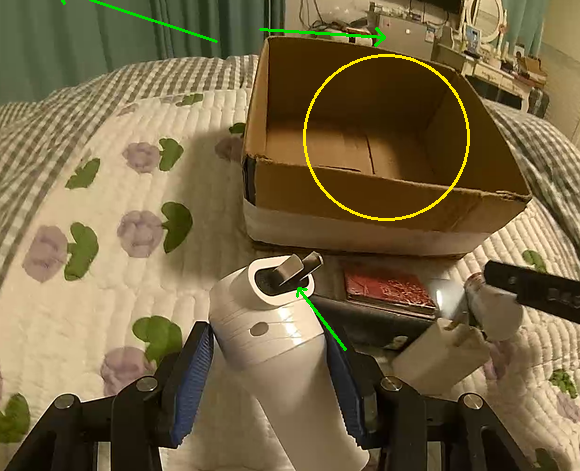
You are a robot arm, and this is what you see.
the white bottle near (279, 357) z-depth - 3.7 in
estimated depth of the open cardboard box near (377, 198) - 6.7 in
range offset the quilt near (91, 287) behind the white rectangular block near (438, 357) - 1.0 in
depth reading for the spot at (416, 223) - 7.5 in
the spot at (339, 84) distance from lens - 11.4 in
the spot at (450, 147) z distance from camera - 11.3 in
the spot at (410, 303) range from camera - 7.0 in
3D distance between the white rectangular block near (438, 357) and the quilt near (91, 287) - 9.2 in
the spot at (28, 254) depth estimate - 5.5 in
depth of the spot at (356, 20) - 53.9 in
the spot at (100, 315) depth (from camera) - 6.3 in
